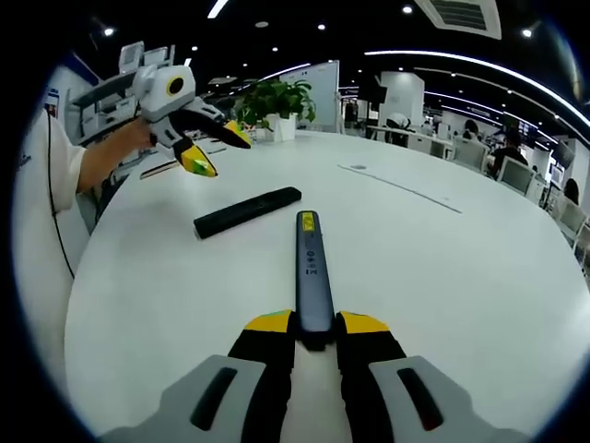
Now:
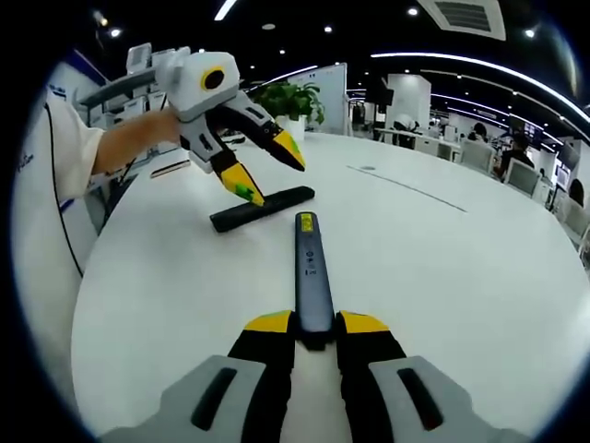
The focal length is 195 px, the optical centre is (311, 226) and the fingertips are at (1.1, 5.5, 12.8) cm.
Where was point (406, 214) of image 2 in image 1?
[398, 216]
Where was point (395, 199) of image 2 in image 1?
[387, 200]
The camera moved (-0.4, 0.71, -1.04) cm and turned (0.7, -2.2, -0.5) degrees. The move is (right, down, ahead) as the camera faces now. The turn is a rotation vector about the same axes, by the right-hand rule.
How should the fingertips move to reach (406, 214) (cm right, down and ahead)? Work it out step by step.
Same point in image 1: (398, 216)
Lens distortion: small
Corrected for the turn = (398, 216) rotated by (-0.7, 2.2, 0.5) degrees = (407, 219)
Parallax in y = 219 - 214 = 5 px, too small to triangulate
Estimated depth ≈ 25.2 cm
Right of the camera ≈ 13.3 cm
Down from the camera ≈ -1.7 cm
From the fingertips = (right, down, depth) - fingertips = (13.3, -1.7, 25.2) - (1.1, 5.5, 12.8) = (12.2, -7.2, 12.4) cm
Would closing now pinch that exact spot? no
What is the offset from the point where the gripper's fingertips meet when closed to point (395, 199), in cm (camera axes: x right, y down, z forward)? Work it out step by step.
Same point in image 1: (387, 200)
Lens distortion: small
Corrected for the turn = (387, 200) rotated by (-0.7, 2.2, 0.5) degrees = (396, 203)
Parallax in y = 203 - 199 = 4 px, too small to triangulate
Estimated depth ≈ 29.4 cm
Right of the camera ≈ 13.5 cm
Down from the camera ≈ -4.3 cm
From the fingertips = (right, down, depth) - fingertips = (13.5, -4.3, 29.4) - (1.1, 5.5, 12.8) = (12.4, -9.8, 16.6) cm
Would closing now pinch that exact spot? no
